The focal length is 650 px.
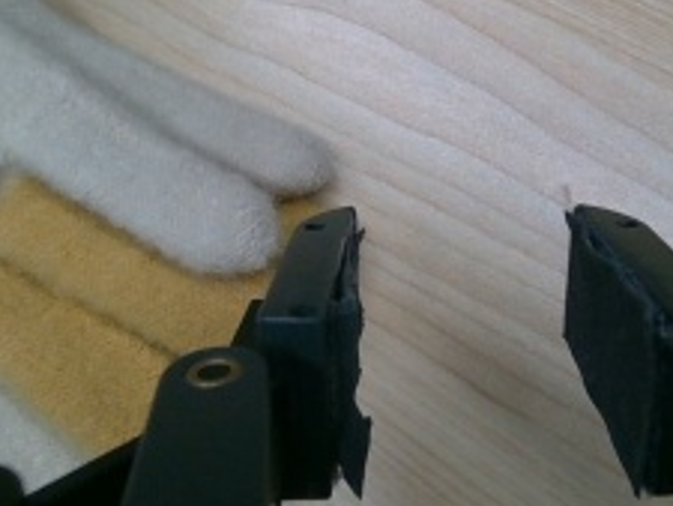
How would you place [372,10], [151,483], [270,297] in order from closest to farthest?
[151,483]
[270,297]
[372,10]

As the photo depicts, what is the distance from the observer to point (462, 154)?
0.491ft

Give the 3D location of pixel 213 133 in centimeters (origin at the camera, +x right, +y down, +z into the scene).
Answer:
(-2.7, -2.7, 14.8)

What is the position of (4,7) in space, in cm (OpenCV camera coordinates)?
(-7.5, -5.6, 15.3)

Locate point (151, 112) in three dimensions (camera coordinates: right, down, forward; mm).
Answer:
(-41, -32, 150)

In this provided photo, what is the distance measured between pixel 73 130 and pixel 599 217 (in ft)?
0.35

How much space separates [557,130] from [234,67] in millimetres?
82

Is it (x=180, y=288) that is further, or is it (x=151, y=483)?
(x=180, y=288)

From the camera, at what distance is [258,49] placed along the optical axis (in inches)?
6.54

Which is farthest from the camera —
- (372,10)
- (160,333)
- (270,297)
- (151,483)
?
(372,10)

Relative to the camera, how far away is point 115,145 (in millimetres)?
139

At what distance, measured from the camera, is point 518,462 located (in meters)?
0.13

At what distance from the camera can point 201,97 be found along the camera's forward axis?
157 mm

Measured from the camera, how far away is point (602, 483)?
0.13 m

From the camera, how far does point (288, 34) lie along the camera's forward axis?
0.17 metres

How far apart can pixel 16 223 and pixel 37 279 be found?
0.041 feet

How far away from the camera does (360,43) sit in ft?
0.53

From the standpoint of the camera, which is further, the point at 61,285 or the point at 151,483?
the point at 61,285

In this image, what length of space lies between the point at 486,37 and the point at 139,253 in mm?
96

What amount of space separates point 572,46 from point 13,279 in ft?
0.45

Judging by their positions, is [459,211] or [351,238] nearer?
[351,238]

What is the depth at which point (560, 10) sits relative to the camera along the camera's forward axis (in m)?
0.15
